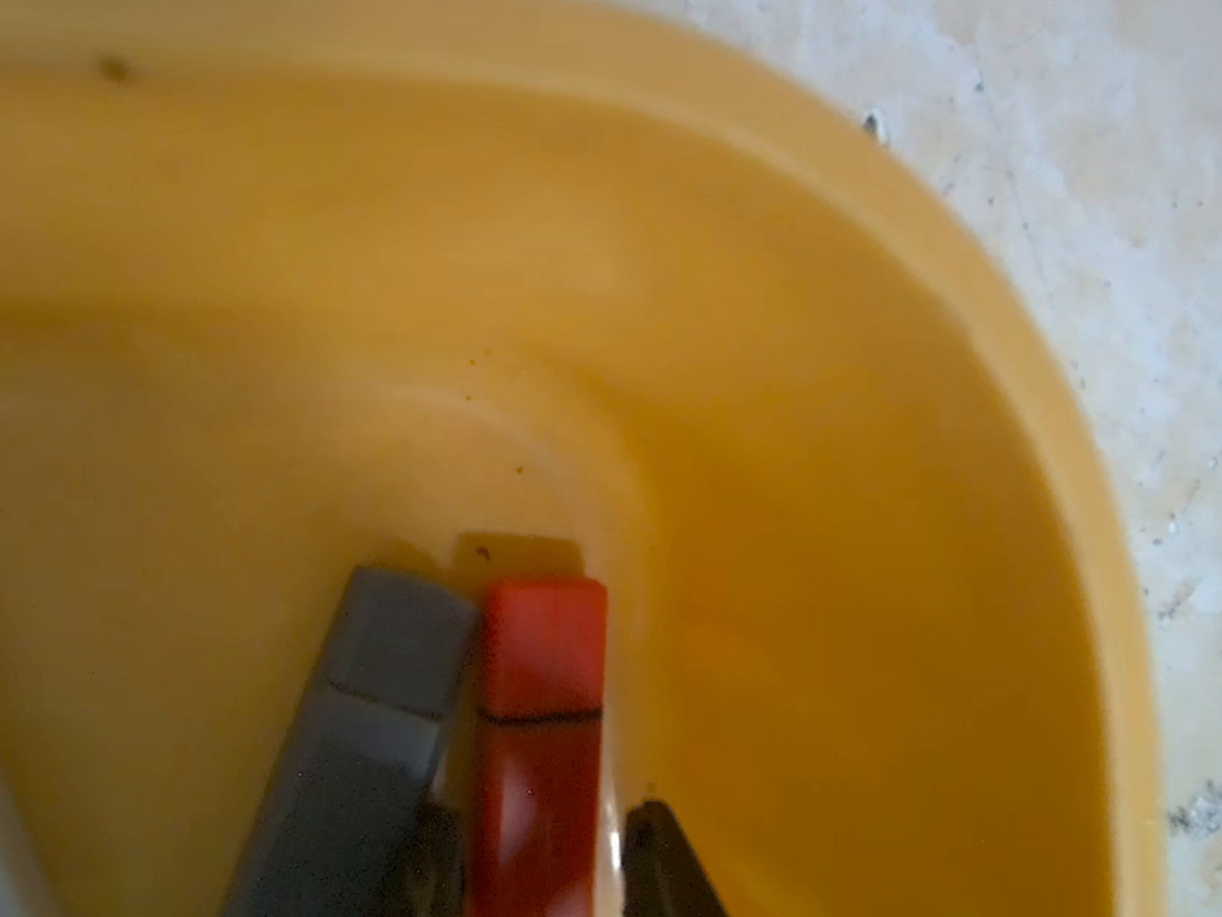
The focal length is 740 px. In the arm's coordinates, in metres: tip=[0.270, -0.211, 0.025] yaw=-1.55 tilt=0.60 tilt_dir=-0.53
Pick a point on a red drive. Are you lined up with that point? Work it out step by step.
Red drive: at (548, 618)
Where the gripper would land if lowered straight down: (558, 831)
Gap right in the image ≈ -0.001 m
Gap up in the image ≈ 0.026 m
Image right, in the arm's axes = (cos(yaw), sin(yaw)) = (cos(-1.55), sin(-1.55)) = (0.021, -1.000)
Image up, in the arm's axes = (-sin(yaw), cos(yaw)) = (1.000, 0.021)
Move = gap right * image right + gap up * image up = -0.001 * (0.021, -1.000) + 0.026 * (1.000, 0.021) = (0.026, 0.002) m
New position = tip + move = (0.270, -0.211) + (0.026, 0.002) = (0.296, -0.209) m
Length of the move = sqrt(0.026^2 + 0.002^2) = 0.026 m
Lined up (within 0.02 m)? 0.026 >= 0.02, so no
